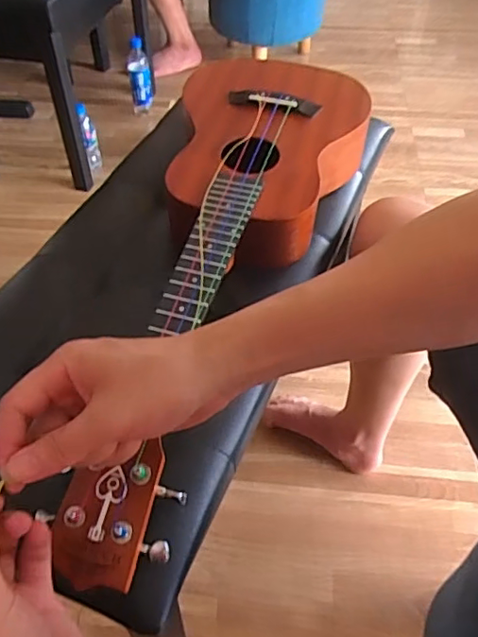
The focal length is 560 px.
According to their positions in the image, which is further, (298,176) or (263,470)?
(263,470)

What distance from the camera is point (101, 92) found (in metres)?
2.096

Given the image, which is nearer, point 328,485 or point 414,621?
point 414,621

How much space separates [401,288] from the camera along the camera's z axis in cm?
32.4

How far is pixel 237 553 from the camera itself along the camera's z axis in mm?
858

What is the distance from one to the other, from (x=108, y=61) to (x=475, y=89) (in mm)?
1374

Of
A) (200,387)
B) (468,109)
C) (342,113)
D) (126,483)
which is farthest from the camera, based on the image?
(468,109)

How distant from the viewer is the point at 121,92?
7.015ft

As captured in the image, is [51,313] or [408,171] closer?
[51,313]

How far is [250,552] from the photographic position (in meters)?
0.860

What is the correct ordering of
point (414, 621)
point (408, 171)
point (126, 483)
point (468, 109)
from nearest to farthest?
1. point (126, 483)
2. point (414, 621)
3. point (408, 171)
4. point (468, 109)

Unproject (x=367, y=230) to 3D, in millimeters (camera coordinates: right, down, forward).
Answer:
(138, -93, 620)

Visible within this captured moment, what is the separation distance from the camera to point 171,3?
2051mm

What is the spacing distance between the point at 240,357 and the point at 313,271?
1.111 ft

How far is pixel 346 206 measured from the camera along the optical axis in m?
0.677

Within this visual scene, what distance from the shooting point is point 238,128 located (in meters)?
0.622

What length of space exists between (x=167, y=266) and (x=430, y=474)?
0.628m

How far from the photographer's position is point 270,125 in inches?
24.13

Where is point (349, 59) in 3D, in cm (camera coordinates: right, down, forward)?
(42.1, -98.7, 225.1)

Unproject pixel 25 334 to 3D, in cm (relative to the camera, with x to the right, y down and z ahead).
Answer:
(-20.5, 1.6, 52.8)

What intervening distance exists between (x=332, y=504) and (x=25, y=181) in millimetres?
1268

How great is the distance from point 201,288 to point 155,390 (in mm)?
186

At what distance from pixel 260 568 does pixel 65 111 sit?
122.5 cm
